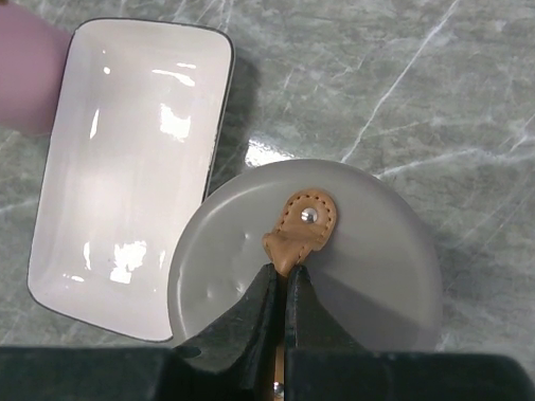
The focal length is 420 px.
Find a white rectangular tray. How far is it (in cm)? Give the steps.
Location: (146, 83)
Opposite edges: (93, 324), (159, 22)
Size in pixels = √((159 − 93)² + (324 − 22)²) = 309 px
True size ≈ 25.1 cm
Distance = focal length × true size ÷ size in pixels = 420 × 25.1 ÷ 309 = 34.1 cm
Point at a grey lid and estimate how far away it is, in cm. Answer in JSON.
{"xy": [374, 273], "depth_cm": 14.6}
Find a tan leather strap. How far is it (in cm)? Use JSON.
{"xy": [306, 222], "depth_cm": 14.6}
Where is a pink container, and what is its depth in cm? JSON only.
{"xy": [10, 53], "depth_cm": 31.1}
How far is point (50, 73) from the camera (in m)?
0.346
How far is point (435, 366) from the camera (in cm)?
3.3
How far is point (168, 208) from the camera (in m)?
0.338
